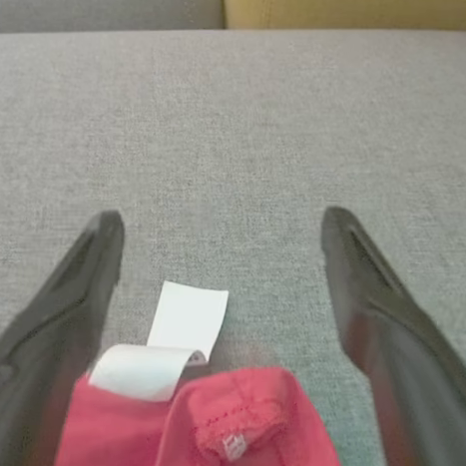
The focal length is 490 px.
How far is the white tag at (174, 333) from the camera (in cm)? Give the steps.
True size ≈ 4.9 cm
Edges: (122, 395), (213, 290)
Size in pixels = sqrt((213 - 122)^2 + (395 - 290)^2) = 139 px
Depth = focal length * true size / size in pixels = 490 * 4.9 / 139 = 17.3 cm
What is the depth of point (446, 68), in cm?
31.1
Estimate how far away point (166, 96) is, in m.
0.27
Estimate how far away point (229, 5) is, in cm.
49.9
